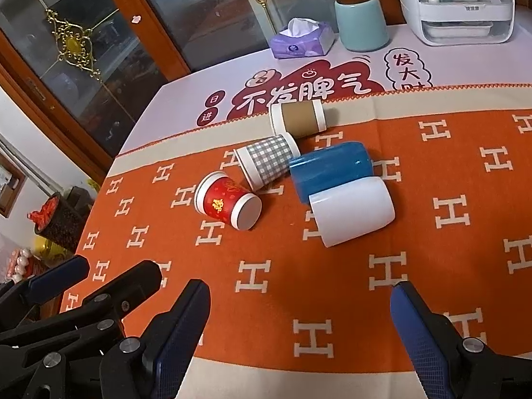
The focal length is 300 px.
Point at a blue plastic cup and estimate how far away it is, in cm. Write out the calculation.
Location: (324, 169)
Edges: (294, 183), (368, 155)
Apparent size = sqrt((368 - 294)**2 + (183 - 155)**2) = 79 px
Real size ~ 10.3 cm
Depth = focal length * real size / apparent size = 300 * 10.3 / 79 = 39.1 cm
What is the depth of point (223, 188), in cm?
40.4
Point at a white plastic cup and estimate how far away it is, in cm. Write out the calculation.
Location: (351, 210)
Edges: (315, 222), (390, 197)
Apparent size = sqrt((390 - 315)**2 + (222 - 197)**2) = 79 px
Real size ~ 9.3 cm
Depth = focal length * real size / apparent size = 300 * 9.3 / 79 = 35.3 cm
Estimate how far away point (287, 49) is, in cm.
64.7
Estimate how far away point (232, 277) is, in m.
0.40
